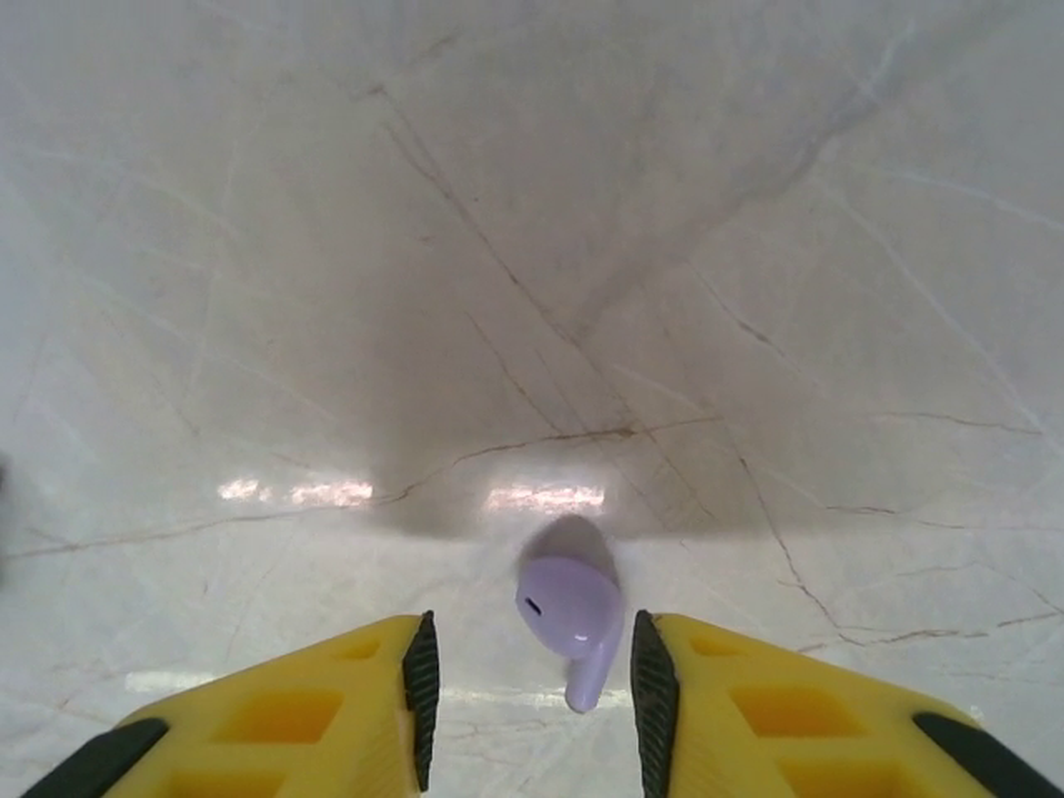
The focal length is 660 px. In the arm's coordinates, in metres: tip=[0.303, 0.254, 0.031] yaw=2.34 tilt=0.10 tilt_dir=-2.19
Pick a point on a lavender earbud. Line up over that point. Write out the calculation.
Lavender earbud: at (571, 605)
Spot straight below the gripper: (535, 590)
Offset right in the image ≈ 0.006 m
Offset up in the image ≈ -0.002 m
Image right, in the arm's axes = (cos(yaw), sin(yaw)) = (cos(2.34), sin(2.34)) = (-0.696, 0.718)
Image up, in the arm's axes = (-sin(yaw), cos(yaw)) = (-0.718, -0.696)
Move = offset right · image right + offset up · image up = 0.006 · (-0.696, 0.718) + (-0.002) · (-0.718, -0.696) = (-0.003, 0.006) m
Target = tip + move = (0.303, 0.254) + (-0.003, 0.006) = (0.300, 0.260) m
Length of the move = √((-0.003)² + 0.006²) = 0.007 m
Lined up to begin with (within 0.02 m)? 0.007 < 0.02, so yes
